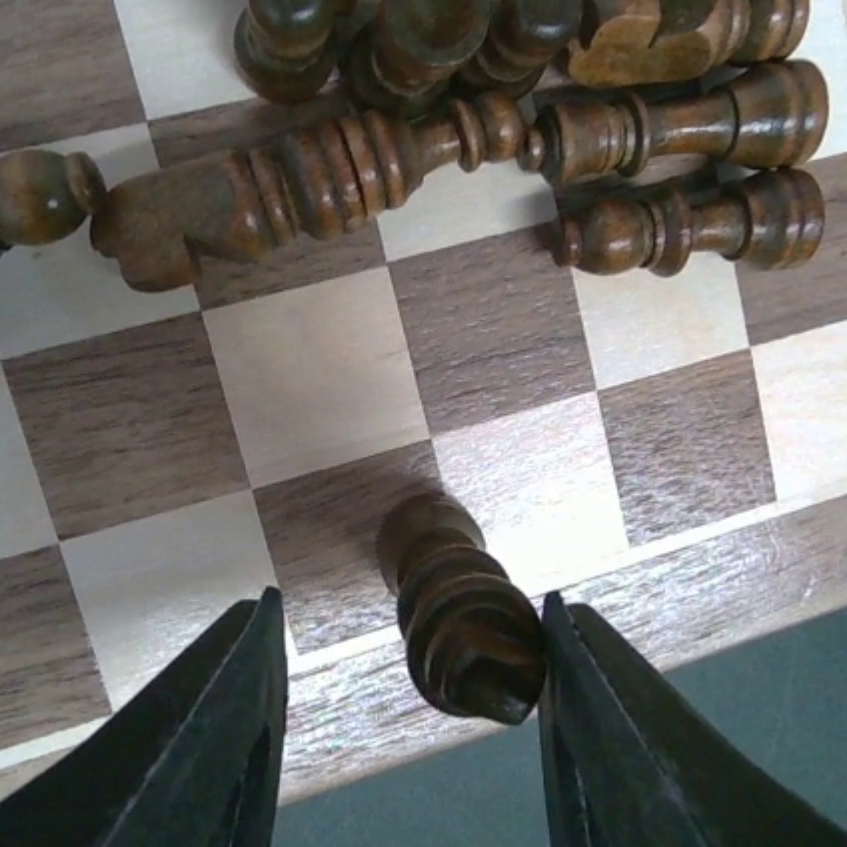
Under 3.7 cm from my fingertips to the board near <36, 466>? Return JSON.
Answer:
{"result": false}
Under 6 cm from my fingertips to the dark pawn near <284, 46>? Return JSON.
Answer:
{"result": false}
